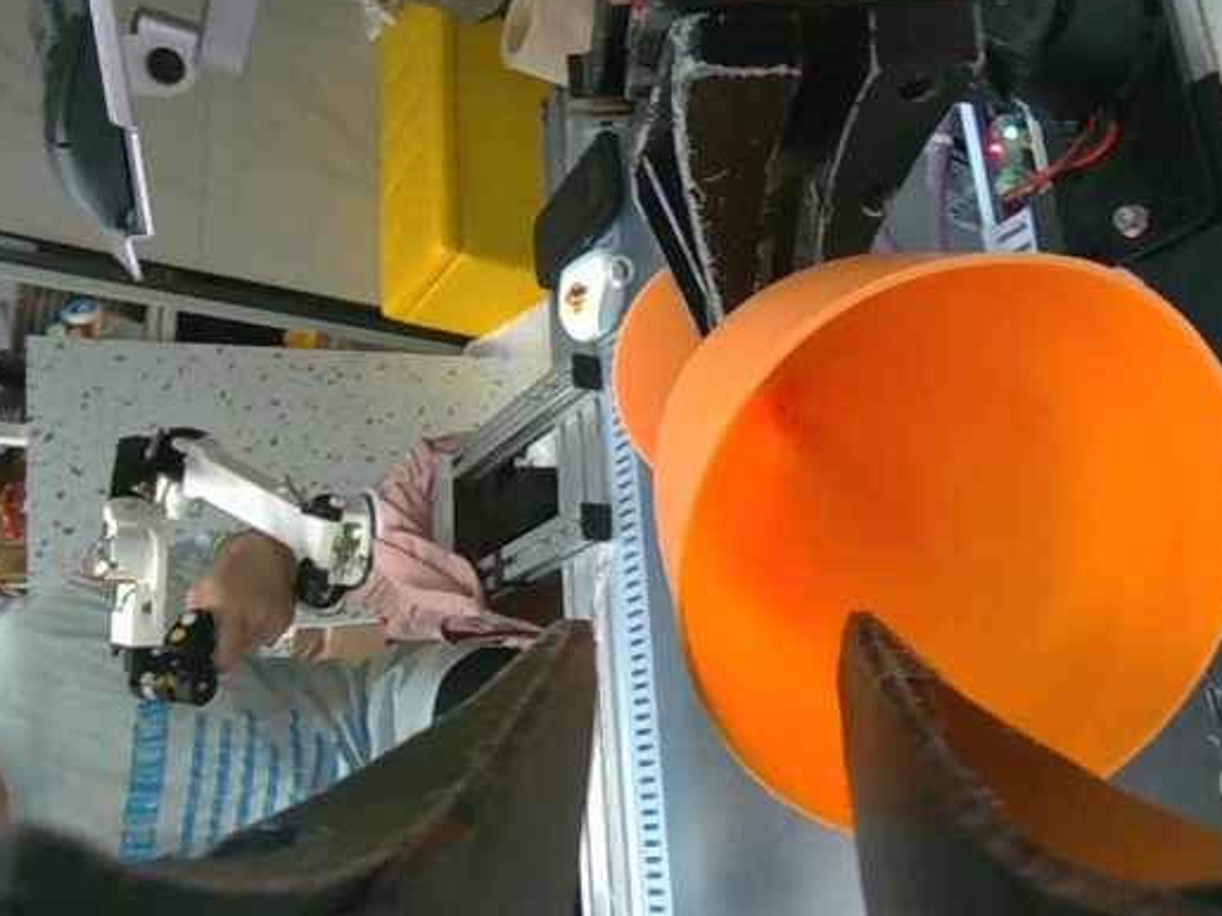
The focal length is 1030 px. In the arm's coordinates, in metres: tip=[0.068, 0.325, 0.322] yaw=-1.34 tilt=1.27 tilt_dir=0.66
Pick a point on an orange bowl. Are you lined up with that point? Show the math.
Orange bowl: at (952, 442)
Where the gripper would land if lowered straight down: (1021, 641)
Error right in the picture ≈ -0.006 m
Error up in the picture ≈ 0.038 m
Picture right, in the arm's axes = (cos(yaw), sin(yaw)) = (cos(-1.34), sin(-1.34)) = (0.229, -0.973)
Picture up, in the arm's axes = (-sin(yaw), cos(yaw)) = (0.973, 0.229)
Move = error right · picture right + error up · picture up = -0.006 · (0.229, -0.973) + 0.038 · (0.973, 0.229) = (0.036, 0.015) m
Goal = tip + move = (0.068, 0.325) + (0.036, 0.015) = (0.104, 0.340) m
Length of the move = √(0.036² + 0.015²) = 0.039 m
Lined up (within 0.02 m)? 0.039 ≥ 0.02, so no
